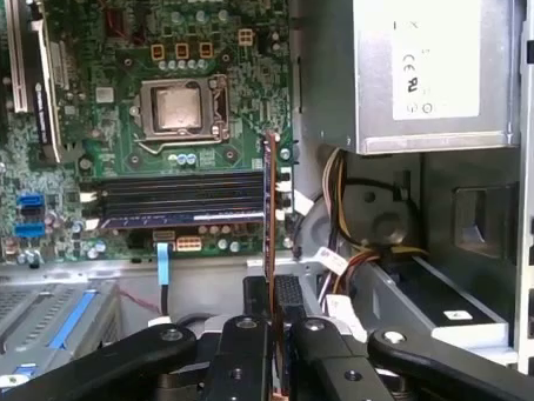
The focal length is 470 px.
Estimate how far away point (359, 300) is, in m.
0.367
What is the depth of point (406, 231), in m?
0.389
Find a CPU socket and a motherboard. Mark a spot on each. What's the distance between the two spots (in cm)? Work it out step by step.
CPU socket: pixel (179, 109), depth ≈ 35.6 cm
Motherboard: pixel (132, 85), depth ≈ 35.8 cm
Gap across the image ≈ 4.2 cm
Depth gap = 35.8 − 35.6 = 0.2 cm
Straight-line distance = √(gap across the image² + depth gap²) = √(4.2² + 0.2²) = 4.2 cm
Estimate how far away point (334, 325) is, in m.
0.123
